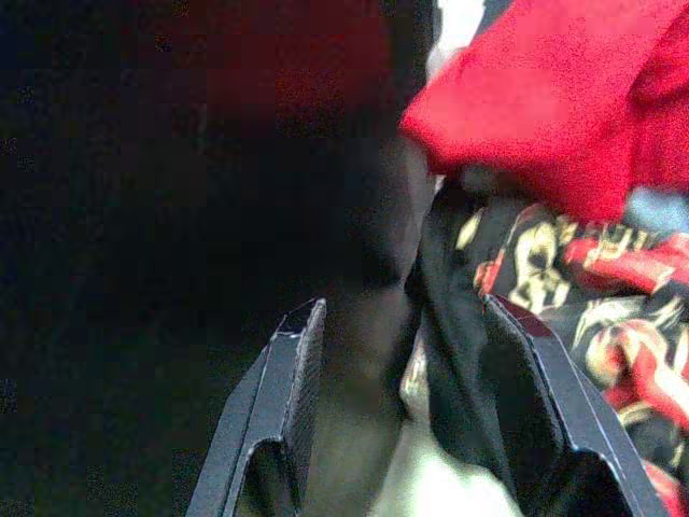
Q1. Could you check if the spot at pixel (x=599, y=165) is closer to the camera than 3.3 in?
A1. nope

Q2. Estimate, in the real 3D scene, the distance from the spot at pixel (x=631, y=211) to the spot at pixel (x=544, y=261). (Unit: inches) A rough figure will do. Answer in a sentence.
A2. The actual distance between the spot at pixel (x=631, y=211) and the spot at pixel (x=544, y=261) is close to 2 in.

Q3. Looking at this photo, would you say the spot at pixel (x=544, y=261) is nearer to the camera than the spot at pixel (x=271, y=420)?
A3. nope

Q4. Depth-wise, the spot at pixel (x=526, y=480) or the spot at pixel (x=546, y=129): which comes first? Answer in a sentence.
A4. Comparing the spot at pixel (x=526, y=480) and the spot at pixel (x=546, y=129), the smaller distance from the camera belongs to the spot at pixel (x=526, y=480).

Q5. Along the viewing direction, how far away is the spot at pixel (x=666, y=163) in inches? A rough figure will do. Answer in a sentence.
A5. The spot at pixel (x=666, y=163) appears at a camera distance of 8 in.

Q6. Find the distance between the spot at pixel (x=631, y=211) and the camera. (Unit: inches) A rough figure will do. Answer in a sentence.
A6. From the lens, the spot at pixel (x=631, y=211) is about 8 in away.

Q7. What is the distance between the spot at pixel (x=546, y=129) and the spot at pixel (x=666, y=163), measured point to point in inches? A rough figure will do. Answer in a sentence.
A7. The Euclidean distance from the spot at pixel (x=546, y=129) to the spot at pixel (x=666, y=163) measures 2 in.

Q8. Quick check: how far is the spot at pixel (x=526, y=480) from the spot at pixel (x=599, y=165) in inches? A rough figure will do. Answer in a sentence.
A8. The spot at pixel (x=526, y=480) and the spot at pixel (x=599, y=165) are 6 in apart.

